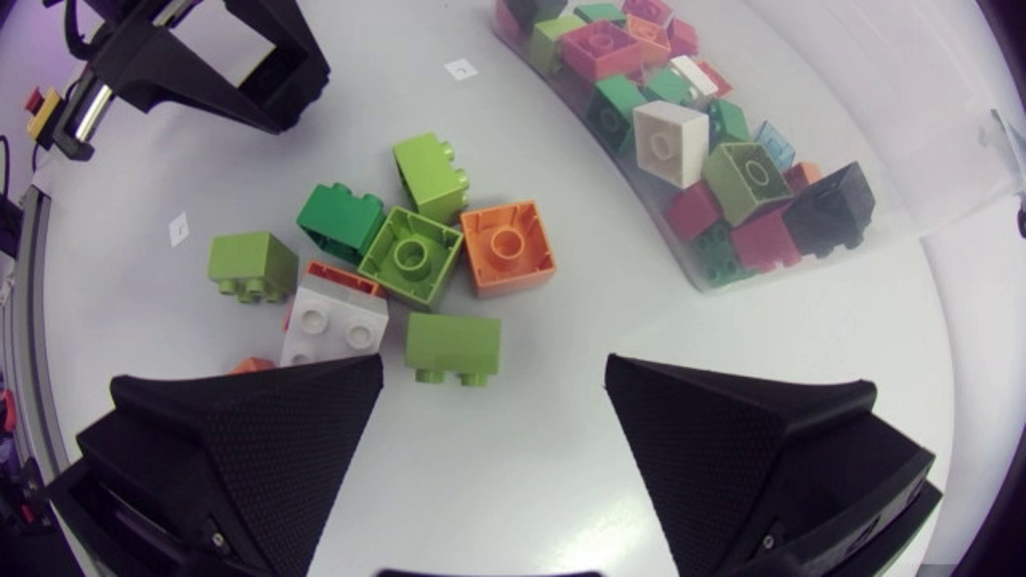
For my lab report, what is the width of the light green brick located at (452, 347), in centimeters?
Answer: 1.9 centimeters
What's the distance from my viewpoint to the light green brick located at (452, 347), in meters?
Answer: 0.119 meters
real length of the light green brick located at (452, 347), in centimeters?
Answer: 3.2 centimeters
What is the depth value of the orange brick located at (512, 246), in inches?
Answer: 5.8 inches
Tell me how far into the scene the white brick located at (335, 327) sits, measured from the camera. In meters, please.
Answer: 0.107 meters
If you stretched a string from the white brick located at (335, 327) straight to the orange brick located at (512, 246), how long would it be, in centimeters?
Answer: 7.6 centimeters
